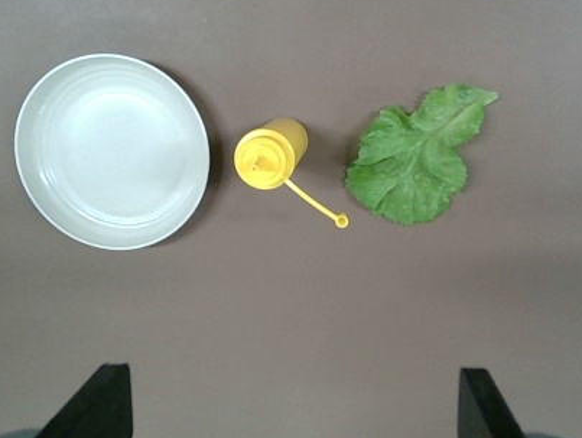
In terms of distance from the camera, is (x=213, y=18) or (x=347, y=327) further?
(x=347, y=327)

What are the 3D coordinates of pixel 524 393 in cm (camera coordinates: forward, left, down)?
(61.6, -26.1, 19.5)

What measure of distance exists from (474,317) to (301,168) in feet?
0.811

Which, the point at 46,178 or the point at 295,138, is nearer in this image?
the point at 295,138

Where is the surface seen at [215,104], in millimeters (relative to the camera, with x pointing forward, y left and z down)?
(573, 76, -117)

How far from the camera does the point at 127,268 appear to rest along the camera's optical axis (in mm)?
631

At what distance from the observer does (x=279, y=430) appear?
662 mm

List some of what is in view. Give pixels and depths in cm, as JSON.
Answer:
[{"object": "lettuce", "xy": [419, 158], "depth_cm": 55.5}]

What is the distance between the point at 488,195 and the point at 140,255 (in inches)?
14.83

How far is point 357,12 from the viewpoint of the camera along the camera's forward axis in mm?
533

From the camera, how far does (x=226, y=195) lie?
0.597 metres

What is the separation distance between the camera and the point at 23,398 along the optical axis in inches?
27.09

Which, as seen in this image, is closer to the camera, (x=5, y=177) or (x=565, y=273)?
(x=565, y=273)

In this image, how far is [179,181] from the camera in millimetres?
590

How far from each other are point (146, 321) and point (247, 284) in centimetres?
12.4

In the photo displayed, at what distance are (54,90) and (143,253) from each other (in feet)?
0.627

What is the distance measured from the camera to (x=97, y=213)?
0.611m

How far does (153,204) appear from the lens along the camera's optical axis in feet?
1.973
